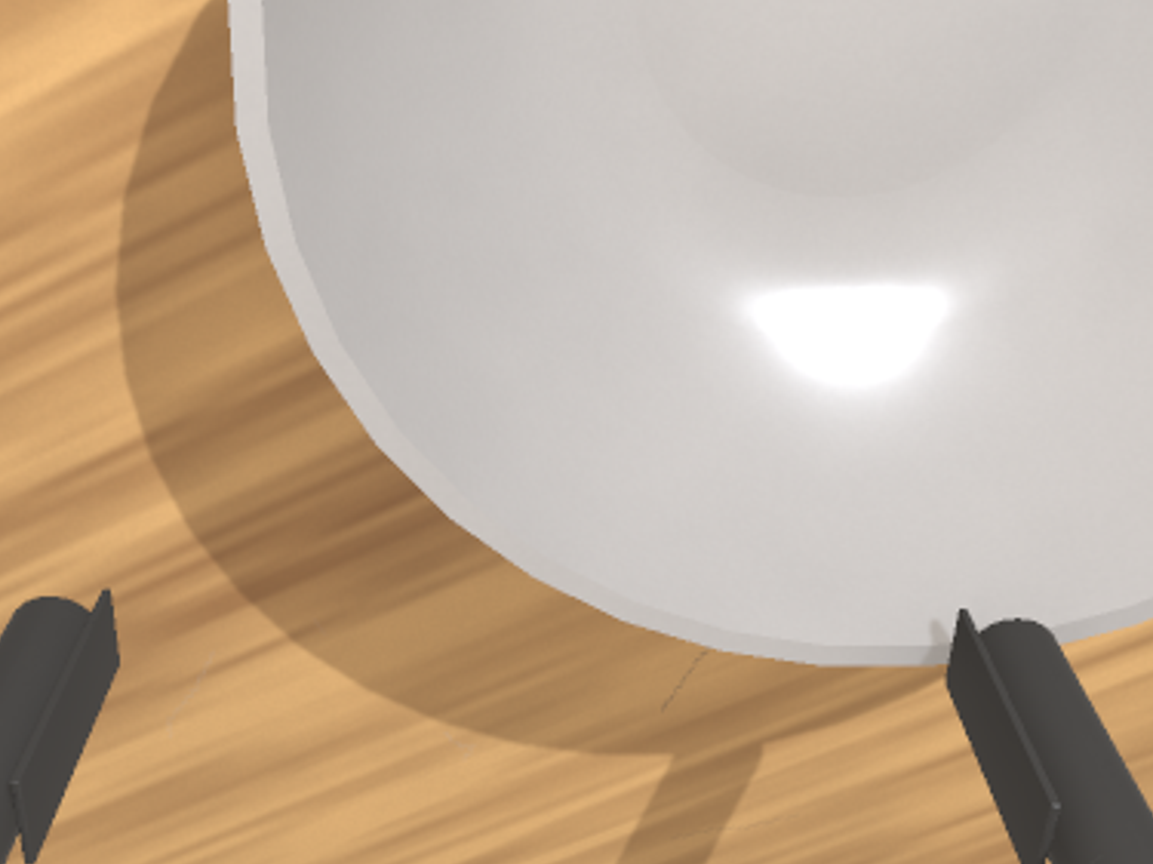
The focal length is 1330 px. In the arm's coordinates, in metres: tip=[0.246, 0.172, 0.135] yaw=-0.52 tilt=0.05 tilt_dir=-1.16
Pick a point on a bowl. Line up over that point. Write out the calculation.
Bowl: pixel (840, 26)
Going straight down, the gripper lands at: (521, 425)
Gap right in the picture ≈ 0.038 m
Gap up in the picture ≈ 0.061 m
Picture right, in the arm's axes = (cos(yaw), sin(yaw)) = (cos(-0.52), sin(-0.52)) = (0.868, -0.497)
Picture up, in the arm's axes = (-sin(yaw), cos(yaw)) = (0.497, 0.868)
Move = gap right × picture right + gap up × picture up = 0.038 × (0.868, -0.497) + 0.061 × (0.497, 0.868) = (0.063, 0.034) m
Target = tip + move = (0.246, 0.172) + (0.063, 0.034) = (0.309, 0.206) m
Length of the move = √(0.063² + 0.034²) = 0.072 m
Already lined up (within 0.02 m)? 0.072 ≥ 0.02, so no
